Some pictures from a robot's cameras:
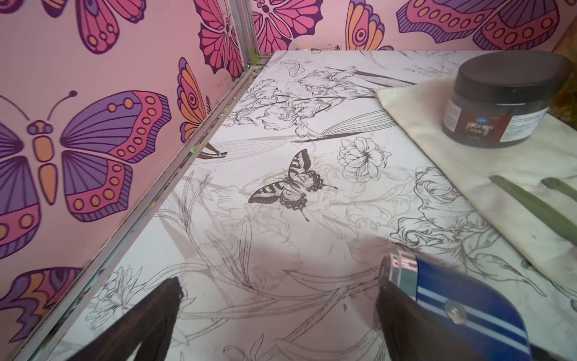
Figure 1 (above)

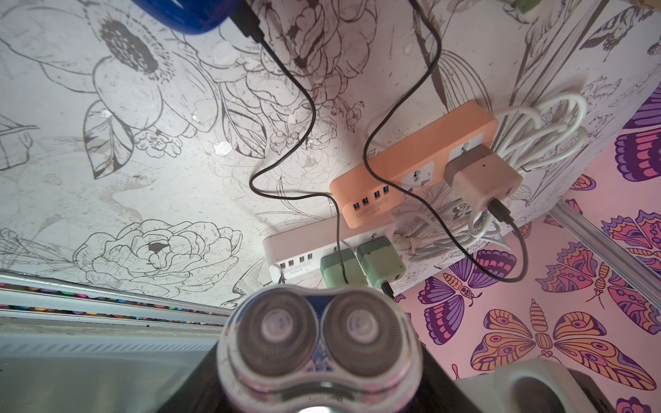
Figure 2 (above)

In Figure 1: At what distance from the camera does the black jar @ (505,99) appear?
166 millimeters.
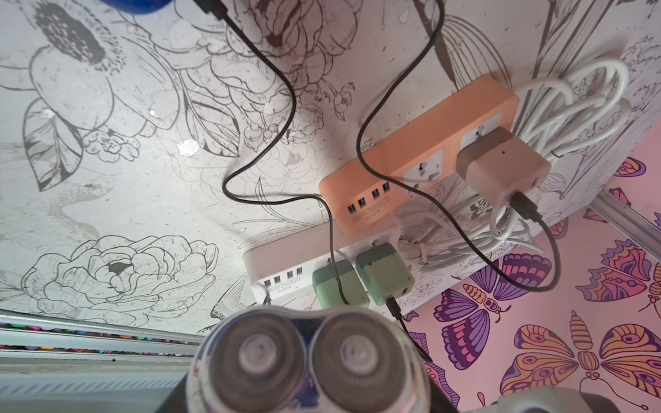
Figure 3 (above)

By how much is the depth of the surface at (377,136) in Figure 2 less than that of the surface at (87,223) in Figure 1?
38 millimeters.
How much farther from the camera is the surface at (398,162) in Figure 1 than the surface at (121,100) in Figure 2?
93 millimeters.
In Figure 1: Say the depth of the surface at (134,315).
69 millimeters.
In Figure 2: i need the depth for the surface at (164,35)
111 millimeters.
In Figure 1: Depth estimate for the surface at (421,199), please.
187 millimeters.
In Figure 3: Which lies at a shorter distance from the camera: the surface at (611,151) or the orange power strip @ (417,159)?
The orange power strip @ (417,159).
